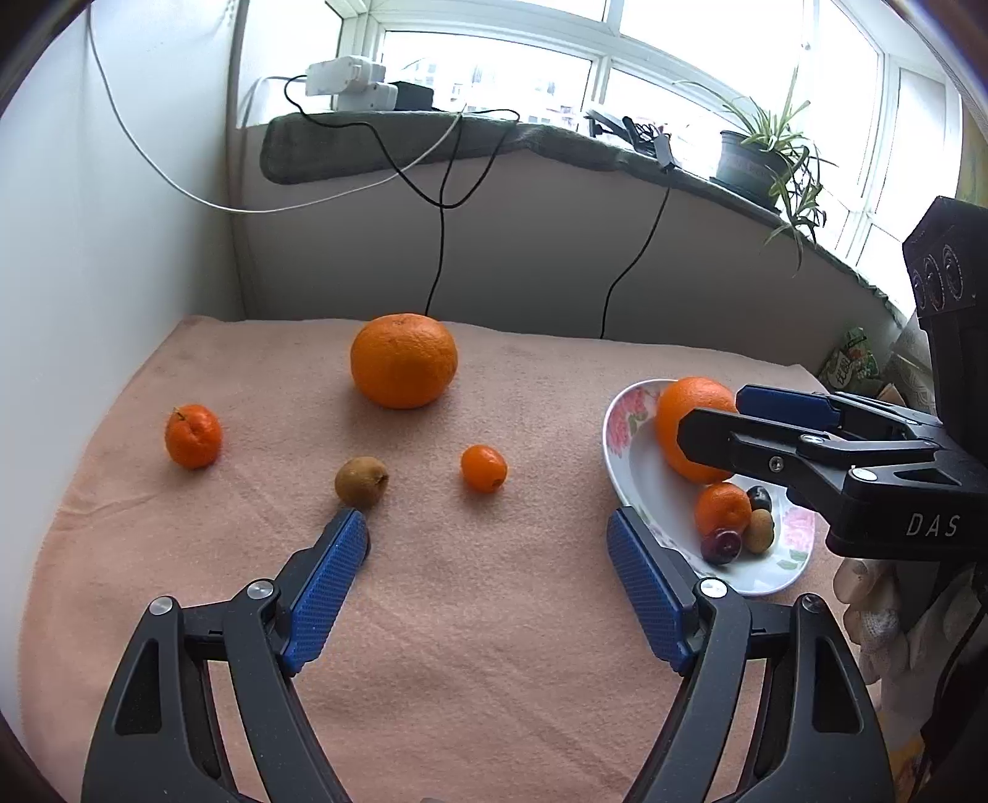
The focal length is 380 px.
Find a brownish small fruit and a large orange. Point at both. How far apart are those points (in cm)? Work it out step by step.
Brownish small fruit: at (362, 480), depth ≈ 18.4 cm
Large orange: at (402, 358), depth ≈ 22.4 cm
Difference in the image plane ≈ 6.8 cm
Depth difference = 22.4 - 18.4 = 4.0 cm
Straight-line distance = √(difference in the image plane² + depth difference²) = √(6.8² + 4.0²) = 7.9 cm
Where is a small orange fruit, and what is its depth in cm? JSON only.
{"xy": [193, 433], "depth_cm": 17.6}
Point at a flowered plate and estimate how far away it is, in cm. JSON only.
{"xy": [643, 478], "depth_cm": 22.6}
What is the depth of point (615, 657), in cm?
14.7
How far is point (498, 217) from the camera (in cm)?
39.5
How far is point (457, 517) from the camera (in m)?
0.20
